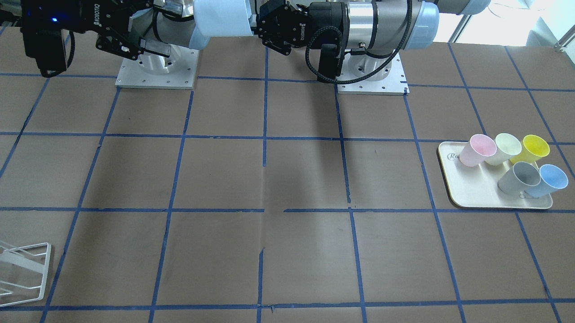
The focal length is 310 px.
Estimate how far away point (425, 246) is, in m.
0.827
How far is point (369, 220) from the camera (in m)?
0.856
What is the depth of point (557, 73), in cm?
116.2
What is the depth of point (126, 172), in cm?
89.2
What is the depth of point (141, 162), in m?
0.906
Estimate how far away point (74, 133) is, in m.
0.942
